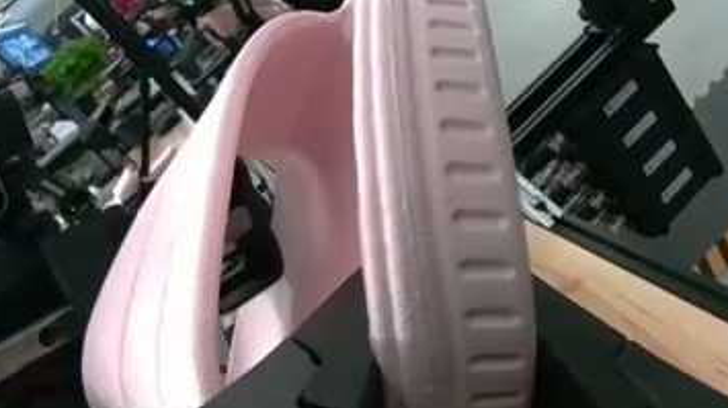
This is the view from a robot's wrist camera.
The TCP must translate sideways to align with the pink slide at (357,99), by 1.4 centimetres to the left.
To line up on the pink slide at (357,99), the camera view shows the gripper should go up.
